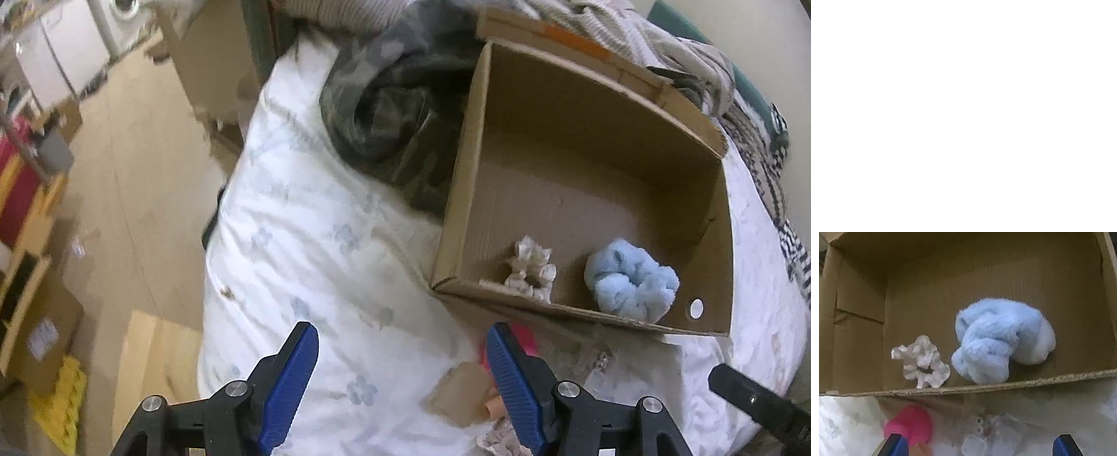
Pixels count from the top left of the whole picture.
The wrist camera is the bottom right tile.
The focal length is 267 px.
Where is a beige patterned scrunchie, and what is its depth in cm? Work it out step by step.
Position in the image: (922, 361)
Opposite edges: (908, 344), (938, 388)
Apparent size = √((938 − 908)² + (388 − 344)²) = 53 px
Physical size ≈ 5.5 cm
Distance from the camera = focal length × physical size / apparent size = 267 × 5.5 / 53 = 27.7 cm
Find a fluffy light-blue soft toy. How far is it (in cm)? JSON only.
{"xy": [1000, 341], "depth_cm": 18.0}
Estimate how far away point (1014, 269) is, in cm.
25.7
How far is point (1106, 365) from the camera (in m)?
0.205
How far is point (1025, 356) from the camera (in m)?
0.212
